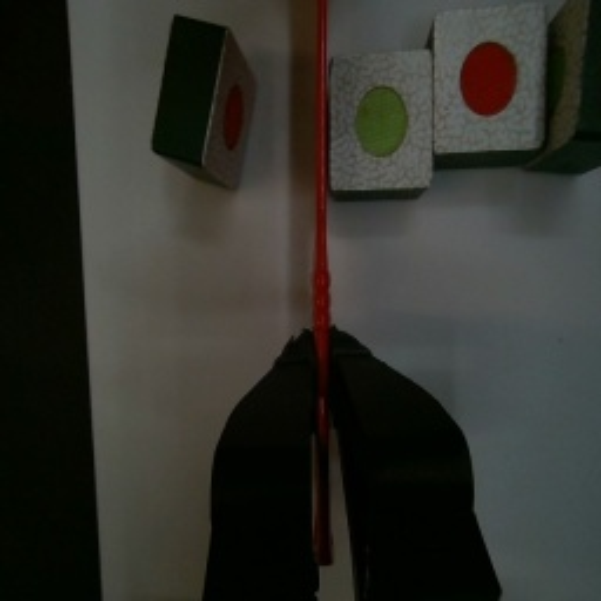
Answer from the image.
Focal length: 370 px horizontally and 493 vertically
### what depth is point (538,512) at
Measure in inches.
About 5.8 in.

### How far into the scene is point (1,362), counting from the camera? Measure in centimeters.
About 17.9 cm.

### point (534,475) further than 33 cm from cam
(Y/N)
N.

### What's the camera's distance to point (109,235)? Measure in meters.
About 0.168 m.

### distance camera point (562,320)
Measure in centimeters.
About 14.2 cm.

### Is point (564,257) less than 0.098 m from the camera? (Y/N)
N.

